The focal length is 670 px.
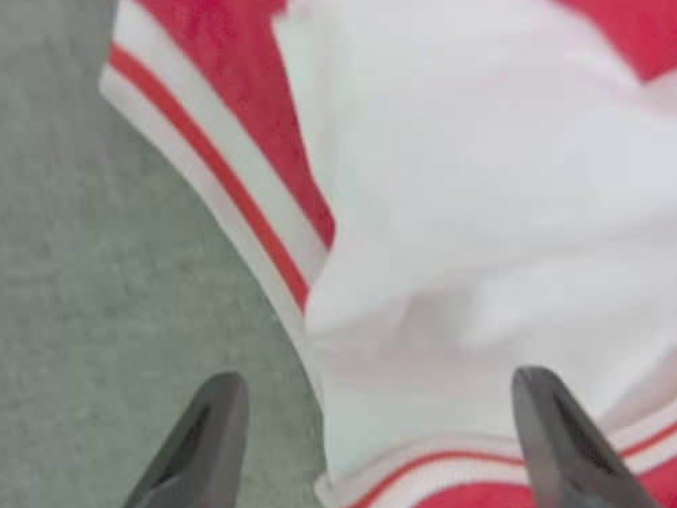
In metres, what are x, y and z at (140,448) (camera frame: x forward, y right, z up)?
(0.141, -0.041, -0.041)

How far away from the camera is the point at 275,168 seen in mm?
125

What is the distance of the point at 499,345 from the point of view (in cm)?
12.8

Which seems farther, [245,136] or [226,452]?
[245,136]

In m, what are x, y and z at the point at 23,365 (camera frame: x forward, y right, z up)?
(0.136, -0.063, -0.022)

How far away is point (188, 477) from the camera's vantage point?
82 millimetres

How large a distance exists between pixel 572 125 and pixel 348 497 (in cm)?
8.6

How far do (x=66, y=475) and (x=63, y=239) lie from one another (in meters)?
0.050

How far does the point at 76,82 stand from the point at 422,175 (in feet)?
0.219

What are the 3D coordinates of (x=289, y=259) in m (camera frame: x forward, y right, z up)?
(0.129, -0.010, -0.001)

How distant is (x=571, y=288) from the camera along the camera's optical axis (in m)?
0.128

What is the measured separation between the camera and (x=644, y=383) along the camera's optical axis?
0.134 metres

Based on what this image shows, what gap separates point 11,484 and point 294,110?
97mm

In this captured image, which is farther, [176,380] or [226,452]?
[176,380]

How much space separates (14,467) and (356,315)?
0.080 m

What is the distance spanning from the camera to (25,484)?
14.1 cm

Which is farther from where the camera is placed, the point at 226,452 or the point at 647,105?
the point at 647,105

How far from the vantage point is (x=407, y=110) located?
0.118m

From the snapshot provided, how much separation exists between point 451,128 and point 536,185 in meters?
0.018

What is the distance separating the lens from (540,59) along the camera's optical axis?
0.120 m

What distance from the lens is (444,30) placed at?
119 millimetres
